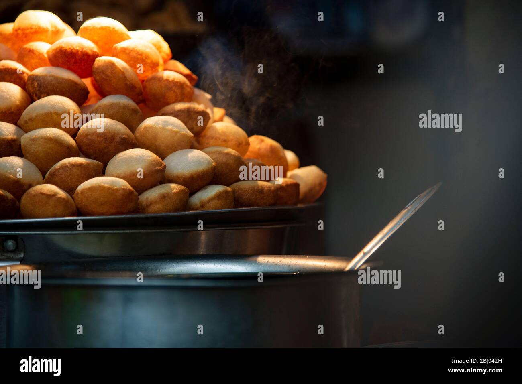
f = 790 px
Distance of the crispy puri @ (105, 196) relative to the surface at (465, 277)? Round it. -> around 31 cm
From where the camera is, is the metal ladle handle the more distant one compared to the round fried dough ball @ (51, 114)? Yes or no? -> no
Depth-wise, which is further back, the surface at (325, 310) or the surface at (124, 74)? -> the surface at (124, 74)
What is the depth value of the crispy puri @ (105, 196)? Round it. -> around 61 cm
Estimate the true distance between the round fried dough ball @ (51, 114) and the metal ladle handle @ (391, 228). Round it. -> around 30 cm
